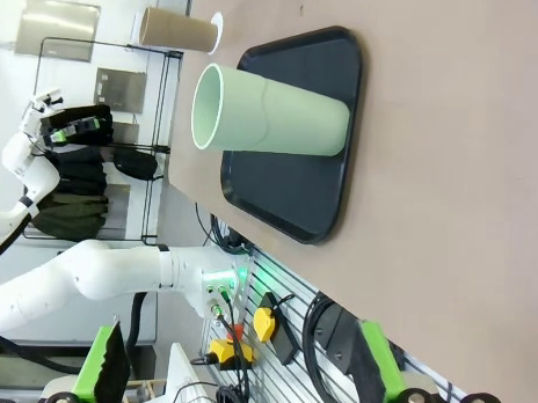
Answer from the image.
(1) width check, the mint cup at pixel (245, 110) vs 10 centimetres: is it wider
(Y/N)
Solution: N
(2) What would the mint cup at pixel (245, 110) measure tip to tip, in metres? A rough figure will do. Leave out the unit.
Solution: 0.17
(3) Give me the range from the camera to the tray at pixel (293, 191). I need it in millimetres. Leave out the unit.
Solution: 552
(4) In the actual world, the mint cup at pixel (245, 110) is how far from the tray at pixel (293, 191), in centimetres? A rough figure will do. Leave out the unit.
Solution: 19
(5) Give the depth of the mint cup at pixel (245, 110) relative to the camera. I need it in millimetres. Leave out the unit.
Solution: 384
